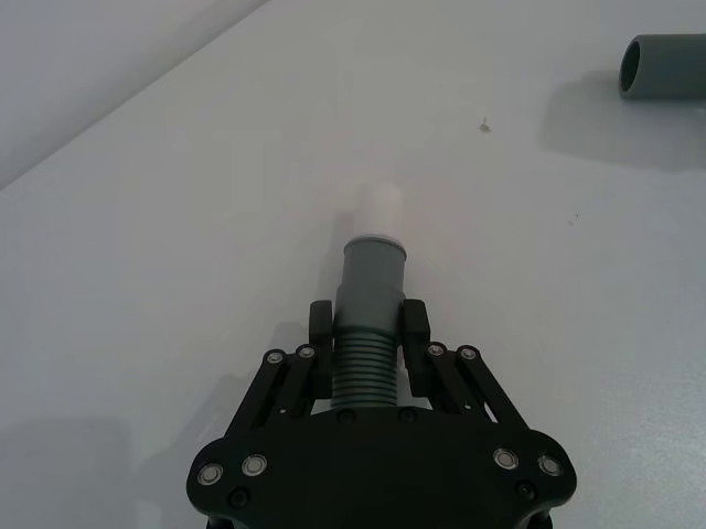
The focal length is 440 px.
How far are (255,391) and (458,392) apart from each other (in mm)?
60

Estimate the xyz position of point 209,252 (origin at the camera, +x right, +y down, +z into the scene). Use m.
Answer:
(-0.066, -0.006, 0.200)

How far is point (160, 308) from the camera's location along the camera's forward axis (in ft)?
0.620

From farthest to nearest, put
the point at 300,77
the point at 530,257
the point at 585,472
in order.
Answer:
1. the point at 300,77
2. the point at 530,257
3. the point at 585,472

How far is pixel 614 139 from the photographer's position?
0.223m

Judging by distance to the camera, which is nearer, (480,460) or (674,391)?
(480,460)

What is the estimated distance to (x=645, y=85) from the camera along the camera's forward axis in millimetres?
216

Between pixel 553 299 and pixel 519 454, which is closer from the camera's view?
pixel 519 454

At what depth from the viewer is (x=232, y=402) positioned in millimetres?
171

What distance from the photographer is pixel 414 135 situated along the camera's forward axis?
0.725 ft

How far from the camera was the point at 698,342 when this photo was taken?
0.172 meters

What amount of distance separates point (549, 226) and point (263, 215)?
0.134 metres

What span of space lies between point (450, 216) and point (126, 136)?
0.584ft

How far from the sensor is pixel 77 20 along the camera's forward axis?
0.241m

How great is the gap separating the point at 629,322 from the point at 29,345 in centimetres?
25.1

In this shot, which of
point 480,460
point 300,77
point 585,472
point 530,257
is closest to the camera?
point 480,460

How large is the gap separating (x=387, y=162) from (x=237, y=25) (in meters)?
0.149

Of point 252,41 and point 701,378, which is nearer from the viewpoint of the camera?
point 701,378

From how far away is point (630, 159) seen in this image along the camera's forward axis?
0.216 meters

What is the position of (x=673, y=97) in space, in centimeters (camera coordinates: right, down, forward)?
(16.8, -8.8, 22.5)

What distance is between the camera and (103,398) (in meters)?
0.172

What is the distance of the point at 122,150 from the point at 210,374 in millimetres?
135

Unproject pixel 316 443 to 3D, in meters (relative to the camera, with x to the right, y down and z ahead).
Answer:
(-0.008, 0.041, 0.100)
